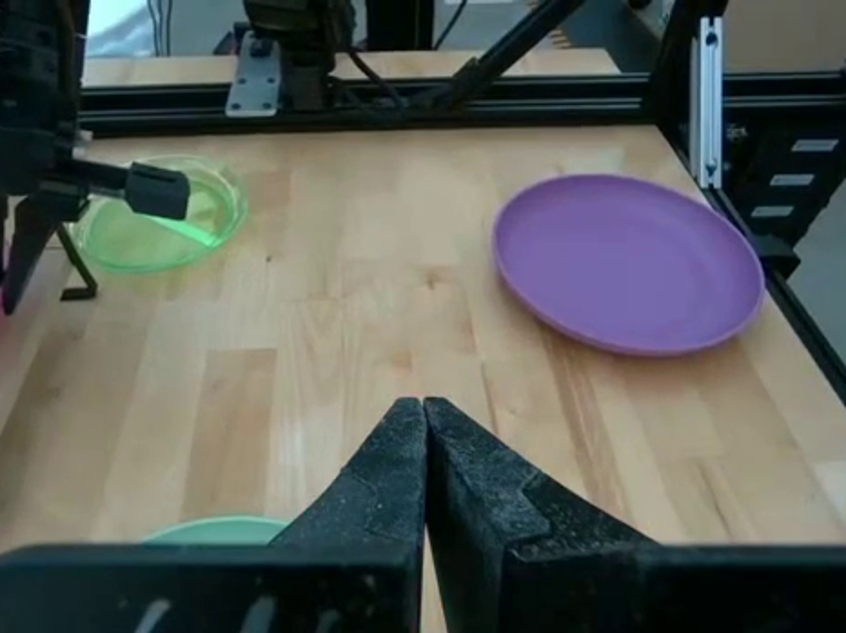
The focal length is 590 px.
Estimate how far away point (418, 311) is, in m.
0.436
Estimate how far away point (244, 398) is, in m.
0.385
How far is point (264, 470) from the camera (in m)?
0.350
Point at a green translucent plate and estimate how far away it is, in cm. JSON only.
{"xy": [133, 243], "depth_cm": 48.4}
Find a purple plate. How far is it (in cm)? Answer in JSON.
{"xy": [629, 265], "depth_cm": 46.0}
